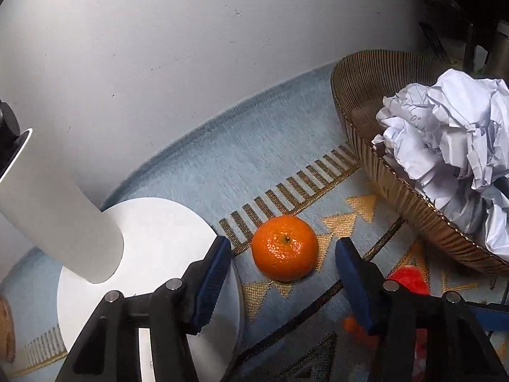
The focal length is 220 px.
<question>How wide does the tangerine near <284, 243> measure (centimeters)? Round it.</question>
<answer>4 cm</answer>
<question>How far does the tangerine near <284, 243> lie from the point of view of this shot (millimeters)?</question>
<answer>115 mm</answer>
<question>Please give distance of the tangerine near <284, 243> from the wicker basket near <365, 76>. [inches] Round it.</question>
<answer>7 in</answer>
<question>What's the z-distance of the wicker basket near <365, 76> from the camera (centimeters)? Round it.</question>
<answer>20 cm</answer>
